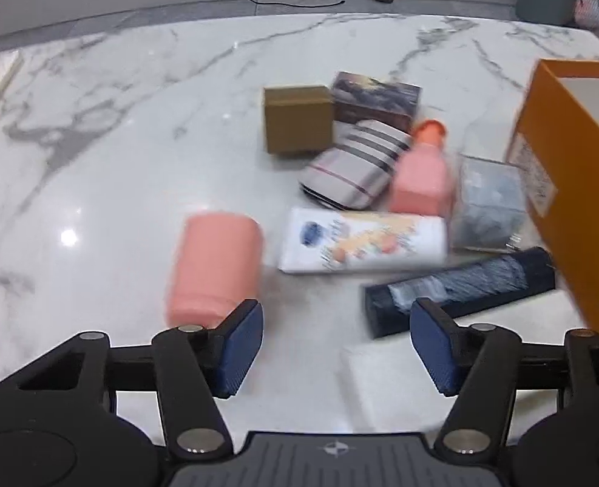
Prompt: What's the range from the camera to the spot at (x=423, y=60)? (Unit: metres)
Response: I'd estimate 0.502m.

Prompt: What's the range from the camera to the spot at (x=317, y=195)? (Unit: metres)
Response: I'd estimate 0.347m.

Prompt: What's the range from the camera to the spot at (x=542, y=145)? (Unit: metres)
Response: I'd estimate 0.302m.

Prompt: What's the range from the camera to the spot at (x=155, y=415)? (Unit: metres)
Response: I'd estimate 0.255m.

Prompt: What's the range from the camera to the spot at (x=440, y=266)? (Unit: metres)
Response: I'd estimate 0.295m.

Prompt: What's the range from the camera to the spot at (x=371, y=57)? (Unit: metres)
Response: I'd estimate 0.506m.

